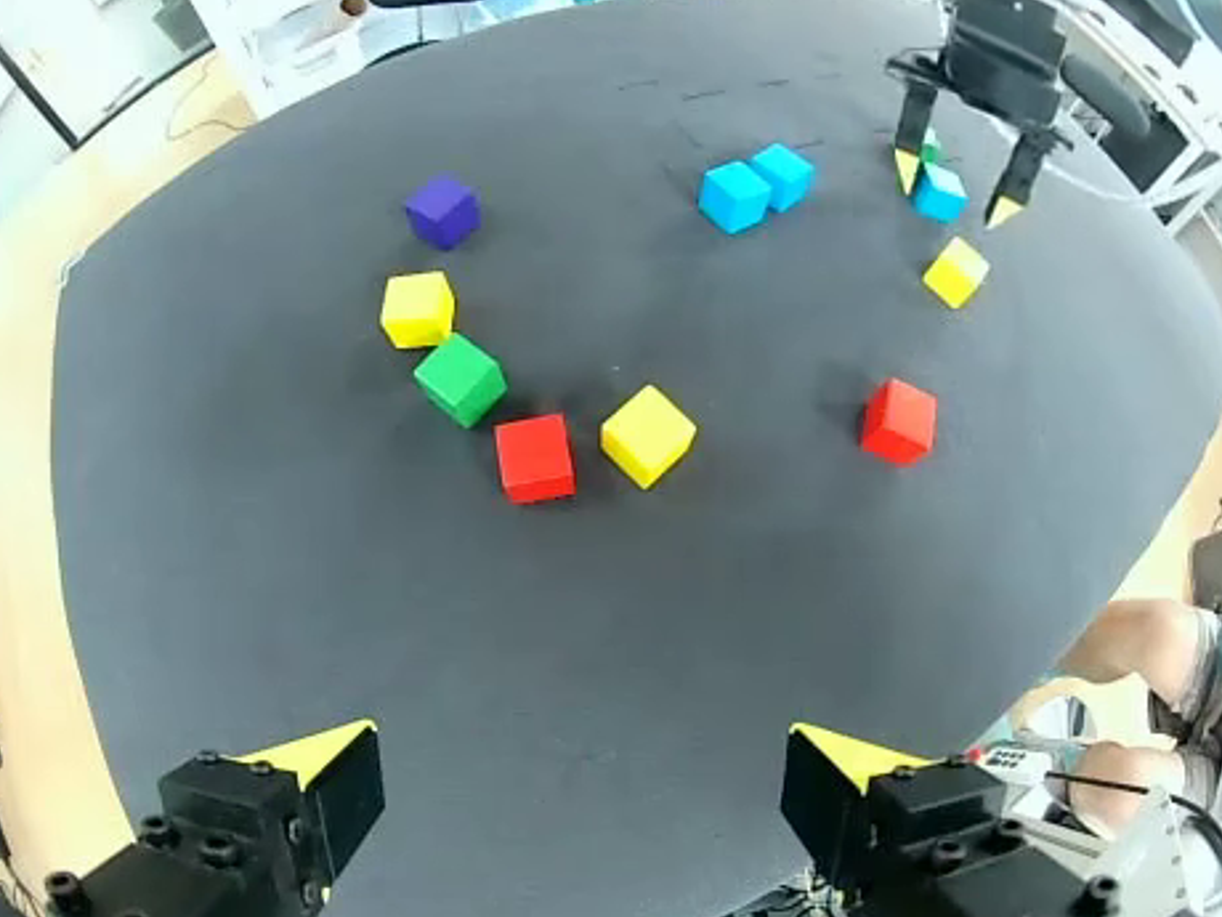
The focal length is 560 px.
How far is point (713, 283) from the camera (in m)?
0.291
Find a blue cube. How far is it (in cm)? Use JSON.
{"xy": [734, 195], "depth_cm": 27.2}
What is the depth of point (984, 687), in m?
0.237
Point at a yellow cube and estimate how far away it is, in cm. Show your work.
Location: (646, 434)
Edges: (620, 407), (672, 460)
Apparent size = √((672 − 620)² + (460 − 407)²) = 74 px
Physical size ≈ 3.3 cm
Depth = focal length × physical size ÷ apparent size = 560 × 3.3 ÷ 74 = 25.0 cm
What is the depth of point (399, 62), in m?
0.360
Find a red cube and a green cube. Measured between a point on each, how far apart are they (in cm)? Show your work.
Red cube: pixel (535, 455), depth ≈ 24.0 cm
Green cube: pixel (458, 376), depth ≈ 25.0 cm
Difference across the image ≈ 5.4 cm
Depth difference = 25.0 − 24.0 = 1.0 cm
Straight-line distance = √(difference across the image² + depth difference²) = √(5.4² + 1.0²) = 5.5 cm
